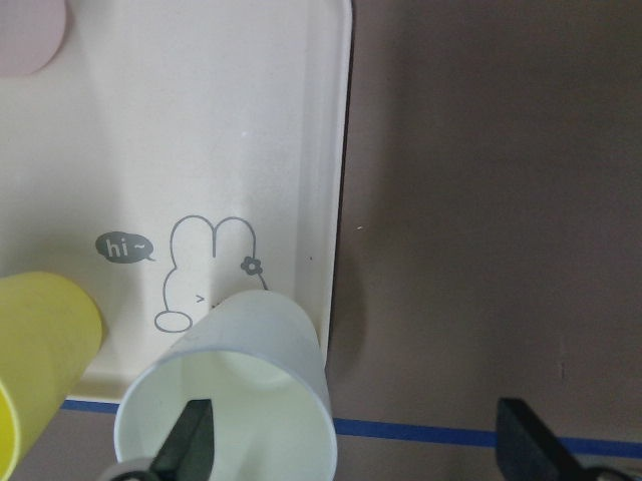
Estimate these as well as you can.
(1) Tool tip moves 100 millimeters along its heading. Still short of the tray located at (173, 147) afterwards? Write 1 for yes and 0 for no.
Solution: 0
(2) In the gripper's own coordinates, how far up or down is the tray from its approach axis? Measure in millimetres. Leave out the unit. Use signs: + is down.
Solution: -94
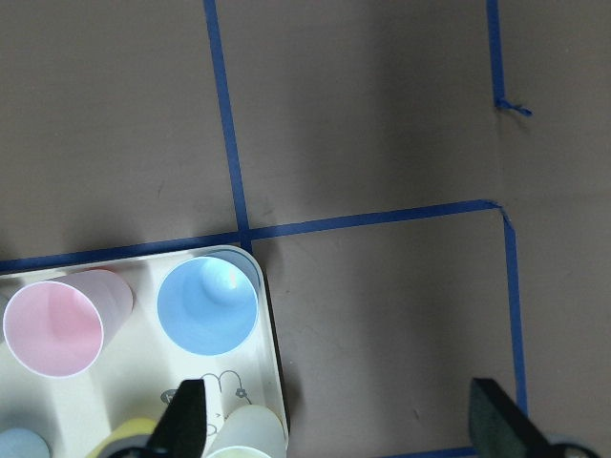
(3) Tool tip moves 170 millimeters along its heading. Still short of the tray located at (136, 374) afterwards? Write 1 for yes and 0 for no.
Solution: 1
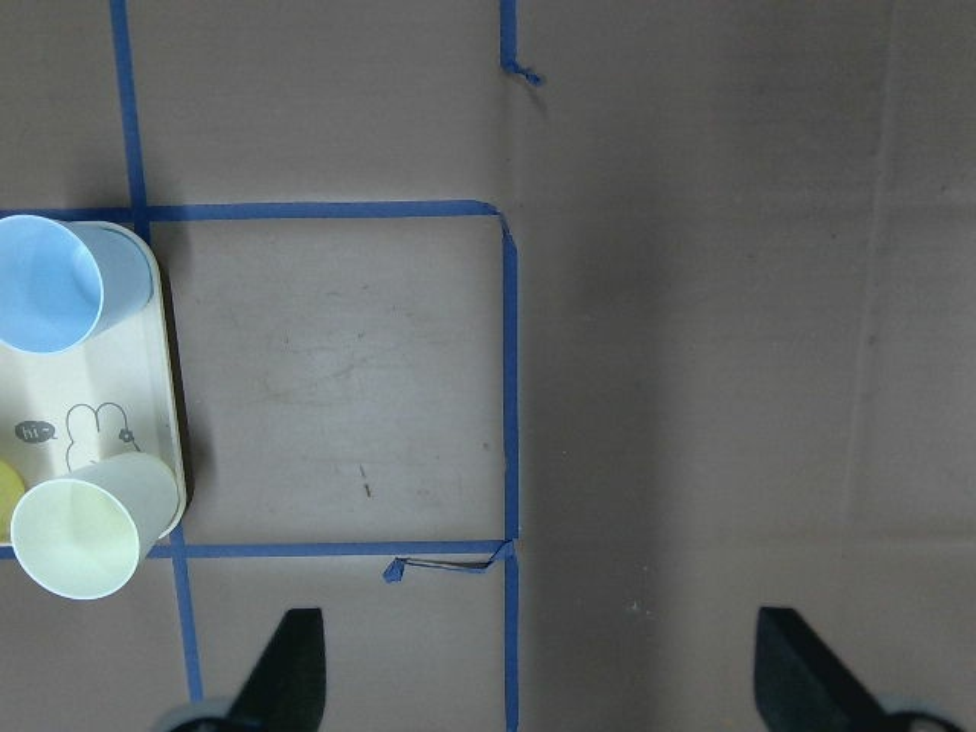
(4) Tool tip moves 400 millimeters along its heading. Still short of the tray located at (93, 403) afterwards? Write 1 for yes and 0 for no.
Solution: 0
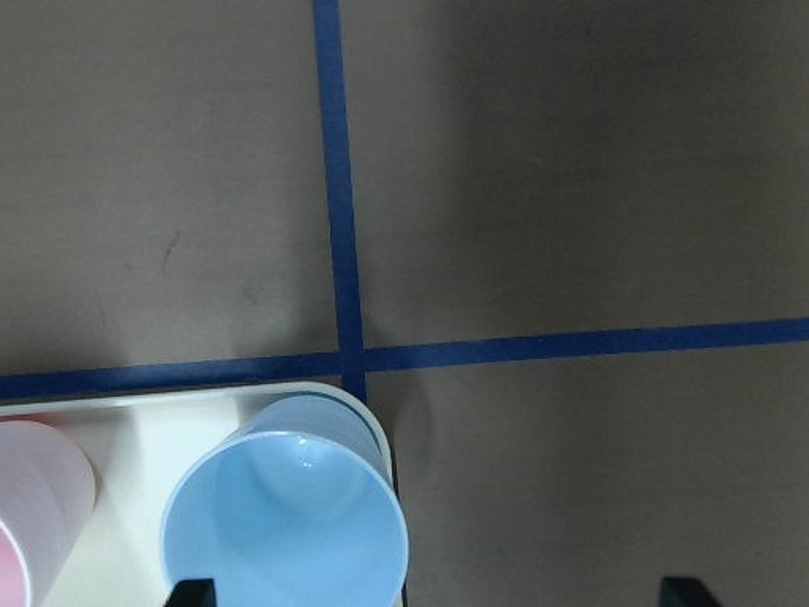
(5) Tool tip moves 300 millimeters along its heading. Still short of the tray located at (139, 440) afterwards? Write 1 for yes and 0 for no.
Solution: 0
